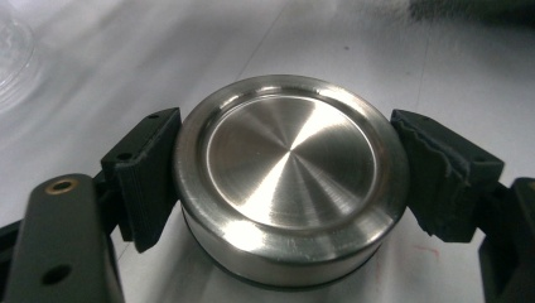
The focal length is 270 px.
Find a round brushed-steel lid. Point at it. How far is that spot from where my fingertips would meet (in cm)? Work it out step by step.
Where the fingertips would meet: at (279, 139), depth ≈ 10.8 cm
Round brushed-steel lid: at (292, 173), depth ≈ 8.3 cm
Forward = object depth - fingertip depth = 8.3 - 10.8 = -2.5 cm
Right of the fingertips ≈ 0.3 cm
Down from the fingertips ≈ 1.1 cm
Distance = √(forward² + right² + down²) = √((-2.5)² + 0.3² + 1.1²) = 2.7 cm
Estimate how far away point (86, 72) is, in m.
0.144
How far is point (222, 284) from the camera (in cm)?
9.6
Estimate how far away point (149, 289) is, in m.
0.094
